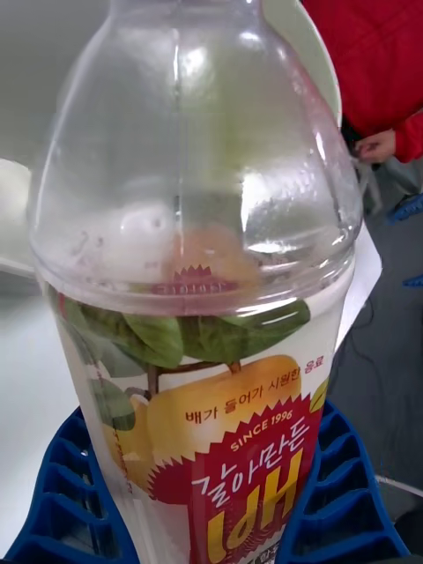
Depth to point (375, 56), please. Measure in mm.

Around 819 mm.

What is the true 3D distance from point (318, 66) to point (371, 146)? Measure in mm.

Around 531 mm.

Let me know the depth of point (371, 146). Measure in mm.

Around 898 mm.

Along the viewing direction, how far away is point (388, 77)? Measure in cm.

Around 84.0 cm.

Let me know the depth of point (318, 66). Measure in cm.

Around 45.2 cm.

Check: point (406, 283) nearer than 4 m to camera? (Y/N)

Y.

